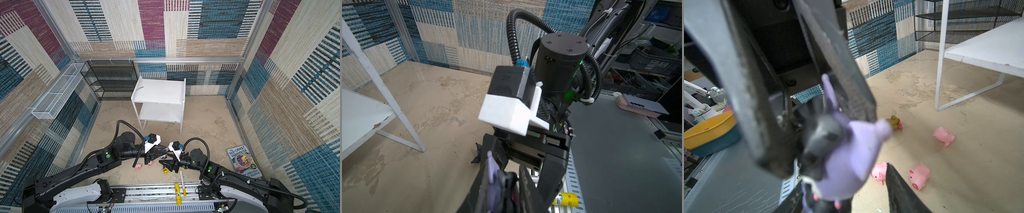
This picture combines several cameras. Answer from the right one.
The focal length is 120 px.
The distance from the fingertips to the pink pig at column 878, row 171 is 7.3 inches.
